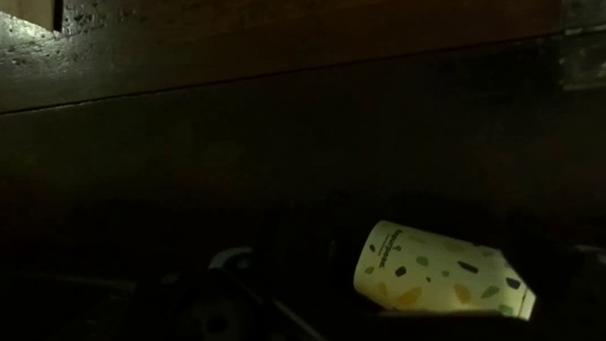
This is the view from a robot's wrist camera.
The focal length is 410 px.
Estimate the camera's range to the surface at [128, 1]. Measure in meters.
I'd say 0.376 meters.
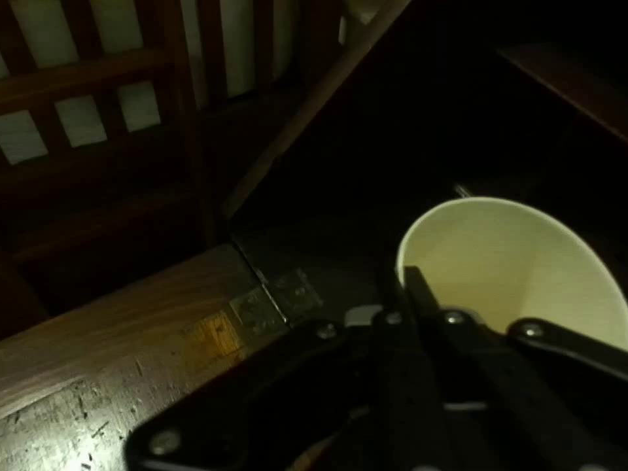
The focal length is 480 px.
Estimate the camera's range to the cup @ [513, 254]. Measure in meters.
I'd say 0.195 meters.
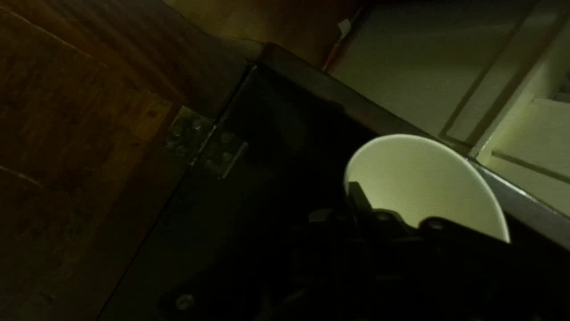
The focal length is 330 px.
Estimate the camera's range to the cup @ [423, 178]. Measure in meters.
I'd say 0.192 meters.
